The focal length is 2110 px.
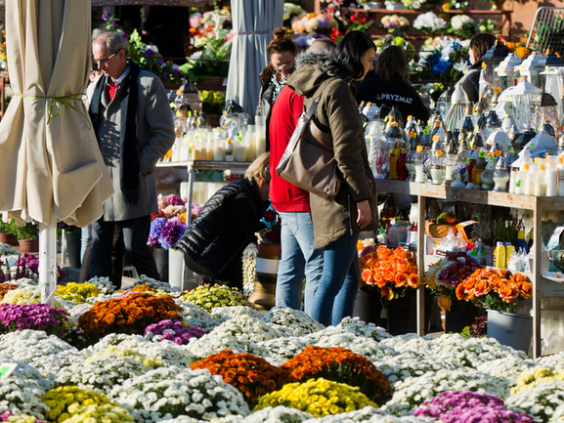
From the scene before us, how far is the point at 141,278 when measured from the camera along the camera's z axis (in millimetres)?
12176

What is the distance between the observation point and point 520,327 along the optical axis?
39.1 feet

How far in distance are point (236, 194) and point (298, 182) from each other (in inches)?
112

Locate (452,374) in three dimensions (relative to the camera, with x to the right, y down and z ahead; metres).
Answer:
(0.62, 0.59, 7.64)

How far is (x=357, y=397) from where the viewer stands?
727 centimetres

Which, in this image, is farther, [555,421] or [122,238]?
[122,238]

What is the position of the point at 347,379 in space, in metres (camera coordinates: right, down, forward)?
(0.25, 0.63, 7.93)

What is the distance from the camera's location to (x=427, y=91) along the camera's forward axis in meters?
23.6

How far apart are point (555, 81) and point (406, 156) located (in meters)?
2.25

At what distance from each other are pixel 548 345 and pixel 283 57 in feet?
10.3

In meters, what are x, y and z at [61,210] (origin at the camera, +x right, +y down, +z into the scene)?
(-1.04, 0.00, 9.91)

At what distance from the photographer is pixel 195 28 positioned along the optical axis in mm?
34053

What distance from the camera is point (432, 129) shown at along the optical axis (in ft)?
45.3

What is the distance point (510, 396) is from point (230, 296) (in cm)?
390

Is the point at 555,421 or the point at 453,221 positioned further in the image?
the point at 453,221

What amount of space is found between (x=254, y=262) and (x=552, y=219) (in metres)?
4.17

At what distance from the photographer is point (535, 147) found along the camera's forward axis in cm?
1198

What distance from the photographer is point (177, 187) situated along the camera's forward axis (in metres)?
19.1

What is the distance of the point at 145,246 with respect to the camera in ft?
42.9

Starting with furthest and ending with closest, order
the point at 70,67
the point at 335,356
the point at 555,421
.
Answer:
the point at 70,67, the point at 335,356, the point at 555,421

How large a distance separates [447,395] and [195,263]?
6.59 m

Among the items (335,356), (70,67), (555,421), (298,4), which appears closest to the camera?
(555,421)

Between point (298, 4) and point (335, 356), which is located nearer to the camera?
point (335, 356)
